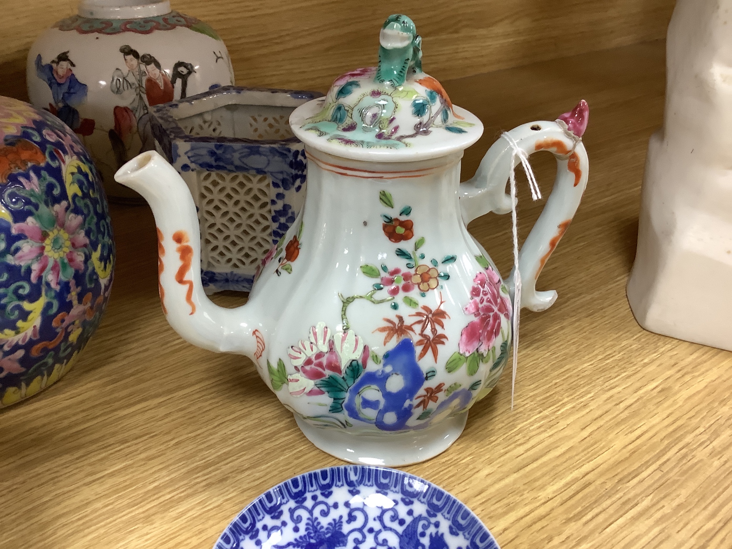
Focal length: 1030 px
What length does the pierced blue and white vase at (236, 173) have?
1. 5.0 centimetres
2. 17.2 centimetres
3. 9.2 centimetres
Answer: 3
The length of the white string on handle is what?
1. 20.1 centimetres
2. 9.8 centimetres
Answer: 2
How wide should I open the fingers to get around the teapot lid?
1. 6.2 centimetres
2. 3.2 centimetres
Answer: 1
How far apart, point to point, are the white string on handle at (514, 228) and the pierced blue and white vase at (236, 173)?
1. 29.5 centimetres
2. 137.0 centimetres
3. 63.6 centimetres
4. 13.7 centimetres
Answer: 4
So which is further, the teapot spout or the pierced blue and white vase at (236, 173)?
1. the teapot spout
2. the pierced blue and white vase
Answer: 2
